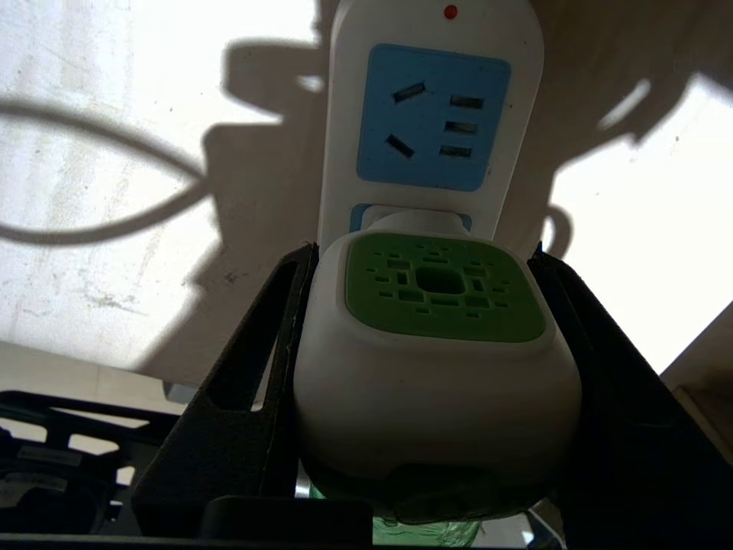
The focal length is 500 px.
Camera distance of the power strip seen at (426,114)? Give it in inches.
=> It's about 4.4in away.
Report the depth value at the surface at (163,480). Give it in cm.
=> Roughly 6.7cm from the viewpoint.
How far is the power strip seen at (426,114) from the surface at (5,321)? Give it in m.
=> Approximately 0.199m.
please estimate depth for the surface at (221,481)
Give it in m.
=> 0.066m, roughly.
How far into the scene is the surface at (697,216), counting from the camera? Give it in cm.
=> About 18.6cm.
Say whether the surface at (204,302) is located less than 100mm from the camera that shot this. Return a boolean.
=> False
